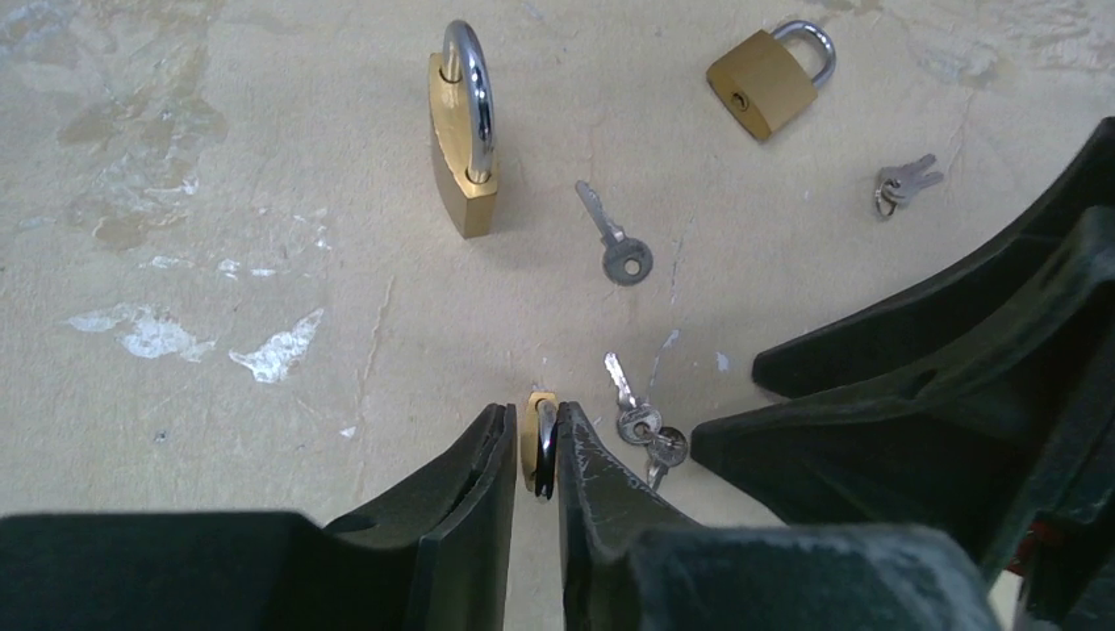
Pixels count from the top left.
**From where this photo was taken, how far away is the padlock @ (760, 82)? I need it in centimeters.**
Roughly 22.3 centimeters.

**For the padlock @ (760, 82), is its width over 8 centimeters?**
No.

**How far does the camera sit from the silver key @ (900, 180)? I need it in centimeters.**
I'd say 24.3 centimeters.

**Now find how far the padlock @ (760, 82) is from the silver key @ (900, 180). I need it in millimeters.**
I get 78 millimeters.

